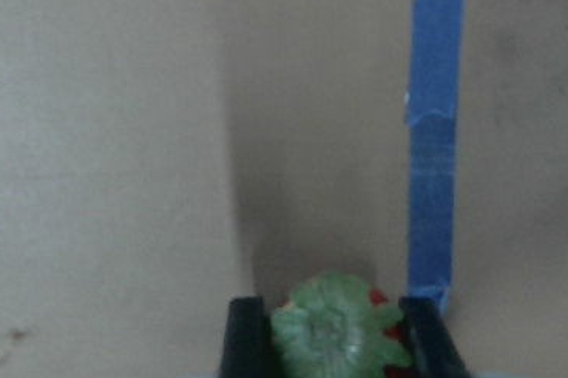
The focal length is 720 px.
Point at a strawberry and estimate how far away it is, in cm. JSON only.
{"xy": [341, 354], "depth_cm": 13.9}
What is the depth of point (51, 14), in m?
0.144
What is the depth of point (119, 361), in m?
0.163
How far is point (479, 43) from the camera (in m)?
0.148
